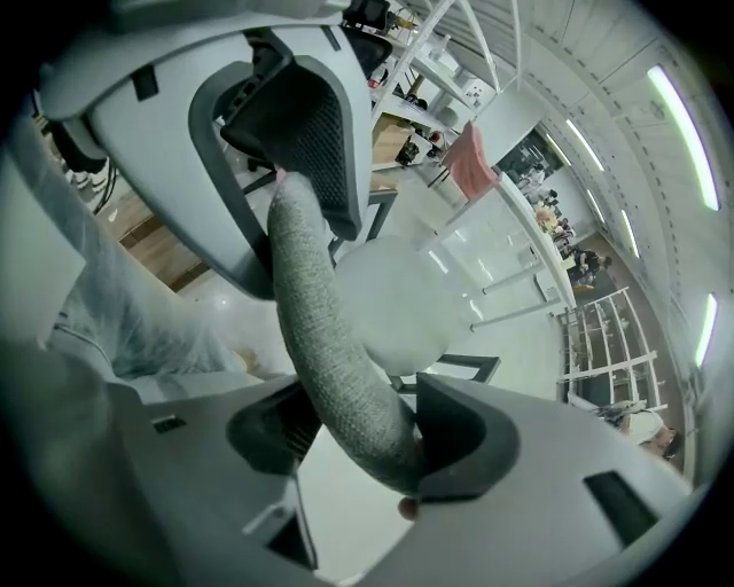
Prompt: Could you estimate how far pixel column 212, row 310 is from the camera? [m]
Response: ~0.653 metres

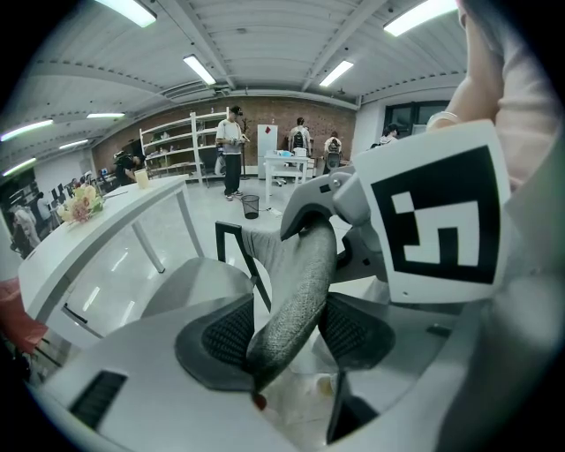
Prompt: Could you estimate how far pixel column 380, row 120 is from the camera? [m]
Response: ~2.649 metres

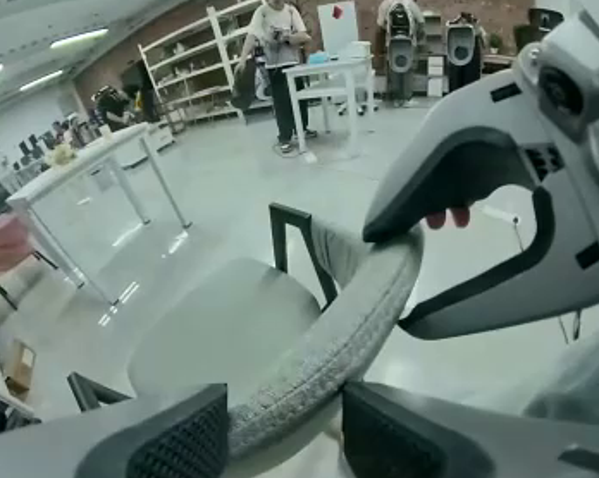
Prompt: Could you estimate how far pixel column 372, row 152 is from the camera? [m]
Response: ~2.316 metres

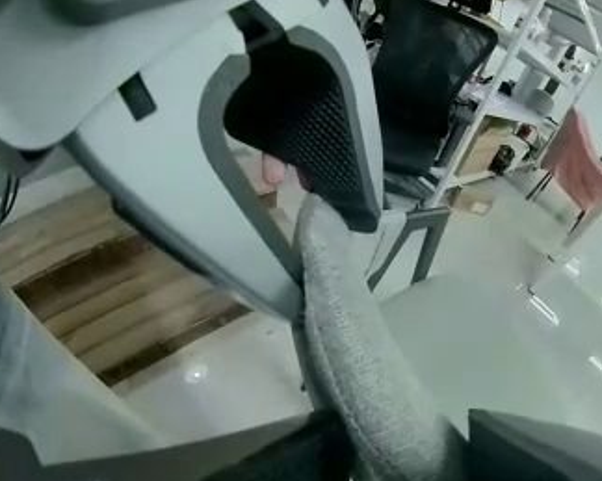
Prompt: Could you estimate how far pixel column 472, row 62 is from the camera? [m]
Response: ~1.018 metres

